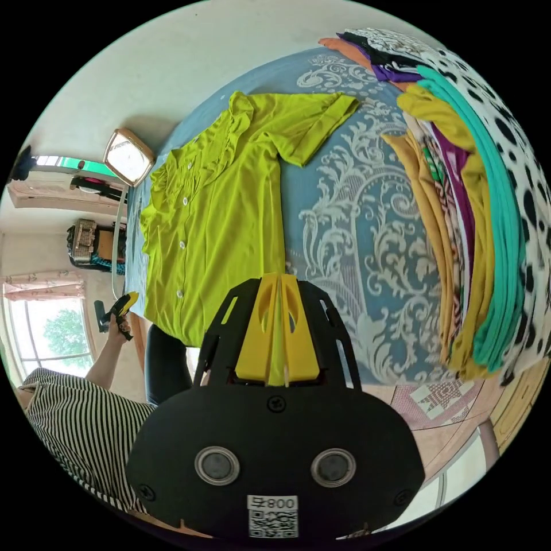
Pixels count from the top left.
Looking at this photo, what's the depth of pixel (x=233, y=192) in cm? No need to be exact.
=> 28 cm.
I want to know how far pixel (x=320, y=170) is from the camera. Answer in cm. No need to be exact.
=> 20 cm.
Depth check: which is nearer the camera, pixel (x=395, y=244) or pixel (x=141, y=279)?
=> Pixel (x=395, y=244).
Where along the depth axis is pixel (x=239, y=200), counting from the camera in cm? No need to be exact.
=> 27 cm.
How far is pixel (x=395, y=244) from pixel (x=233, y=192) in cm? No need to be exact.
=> 28 cm.
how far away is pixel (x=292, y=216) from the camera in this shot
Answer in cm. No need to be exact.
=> 23 cm.
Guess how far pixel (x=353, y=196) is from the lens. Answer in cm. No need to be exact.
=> 18 cm.
